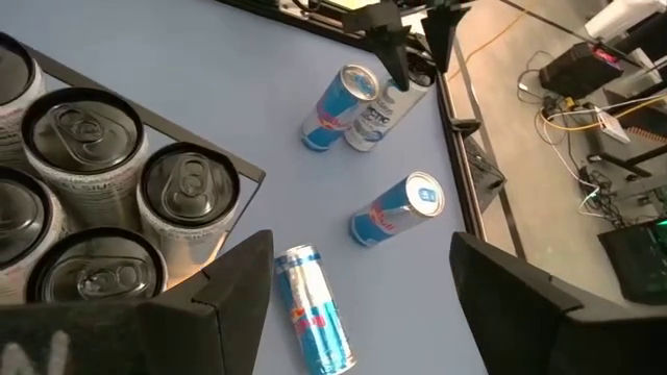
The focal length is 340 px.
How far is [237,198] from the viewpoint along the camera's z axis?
0.643ft

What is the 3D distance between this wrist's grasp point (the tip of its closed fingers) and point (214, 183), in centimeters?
12.0

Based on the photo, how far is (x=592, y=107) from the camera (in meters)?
2.864

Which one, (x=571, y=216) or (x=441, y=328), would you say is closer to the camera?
(x=441, y=328)

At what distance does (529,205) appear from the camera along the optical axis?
2.095 meters

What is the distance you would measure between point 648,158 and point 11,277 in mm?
3642

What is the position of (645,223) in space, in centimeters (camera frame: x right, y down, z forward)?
(201.7, 22.9, 219.4)

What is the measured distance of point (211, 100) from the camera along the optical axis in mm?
446

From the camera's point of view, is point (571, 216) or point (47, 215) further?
point (571, 216)

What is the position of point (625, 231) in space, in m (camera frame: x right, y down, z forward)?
(1.944, 0.292, 2.260)

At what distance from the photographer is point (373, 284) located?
43.9 cm

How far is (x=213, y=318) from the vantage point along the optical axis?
6.1 centimetres

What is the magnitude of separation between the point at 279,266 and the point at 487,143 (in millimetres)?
2107

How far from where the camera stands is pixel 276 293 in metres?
0.380

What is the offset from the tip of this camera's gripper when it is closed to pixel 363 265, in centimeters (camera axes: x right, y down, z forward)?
(2.1, 8.2, 33.7)

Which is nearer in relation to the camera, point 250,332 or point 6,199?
point 250,332

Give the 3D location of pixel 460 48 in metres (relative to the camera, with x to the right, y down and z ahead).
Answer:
(0.914, -1.059, 2.530)

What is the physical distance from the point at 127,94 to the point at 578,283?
94.36 inches

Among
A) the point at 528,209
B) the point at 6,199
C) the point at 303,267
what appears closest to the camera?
the point at 6,199

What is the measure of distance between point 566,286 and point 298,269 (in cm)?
30.5

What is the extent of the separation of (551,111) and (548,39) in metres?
1.209

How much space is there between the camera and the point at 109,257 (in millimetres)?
160

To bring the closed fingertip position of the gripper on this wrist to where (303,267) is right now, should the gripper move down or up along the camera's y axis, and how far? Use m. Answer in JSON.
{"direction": "down", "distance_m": 0.064}

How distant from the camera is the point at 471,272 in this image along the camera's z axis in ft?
0.304

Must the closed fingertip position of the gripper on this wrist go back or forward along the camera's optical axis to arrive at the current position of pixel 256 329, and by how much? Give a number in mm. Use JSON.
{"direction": "back", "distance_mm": 23}

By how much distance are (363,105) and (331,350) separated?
10.53 inches

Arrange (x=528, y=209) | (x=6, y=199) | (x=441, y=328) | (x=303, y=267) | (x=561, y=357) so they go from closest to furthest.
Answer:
(x=561, y=357) < (x=6, y=199) < (x=303, y=267) < (x=441, y=328) < (x=528, y=209)
